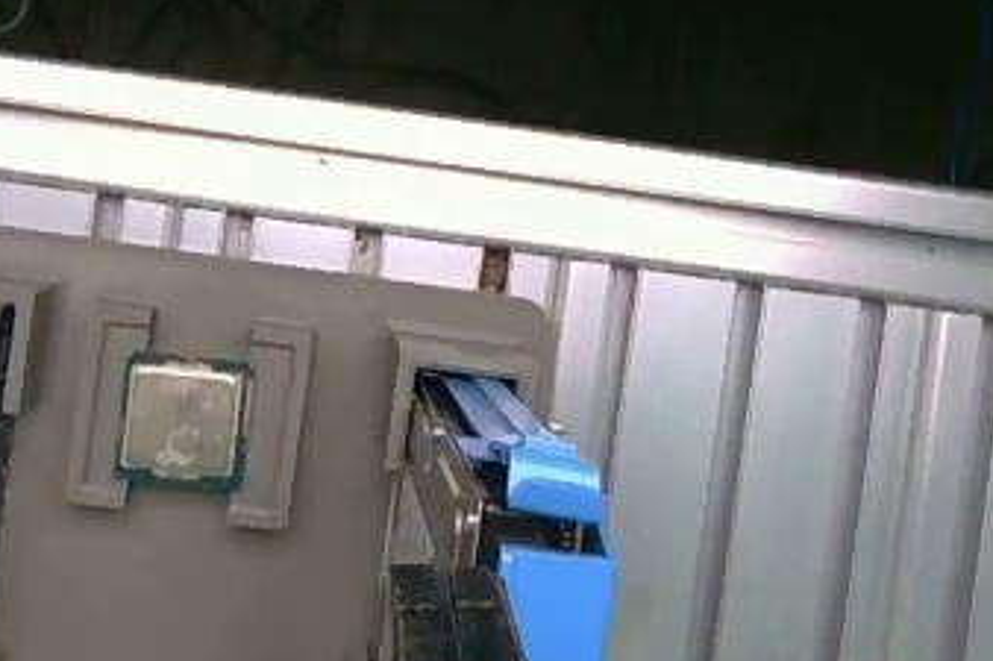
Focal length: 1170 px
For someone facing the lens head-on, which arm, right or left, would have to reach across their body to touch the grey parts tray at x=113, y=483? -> left
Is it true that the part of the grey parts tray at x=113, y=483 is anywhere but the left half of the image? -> no
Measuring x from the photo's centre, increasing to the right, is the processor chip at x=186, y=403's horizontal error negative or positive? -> negative
